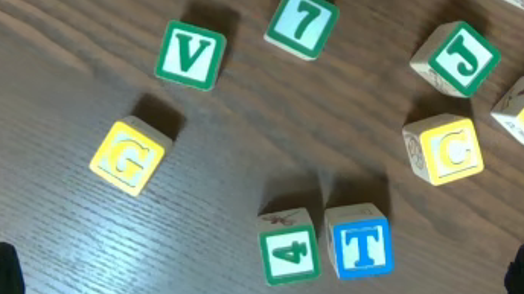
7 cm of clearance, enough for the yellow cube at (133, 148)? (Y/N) Y
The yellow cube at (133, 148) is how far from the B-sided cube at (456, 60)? 17.5 cm
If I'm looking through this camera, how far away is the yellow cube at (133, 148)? 25.8 cm
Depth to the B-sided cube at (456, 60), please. 26.0 cm
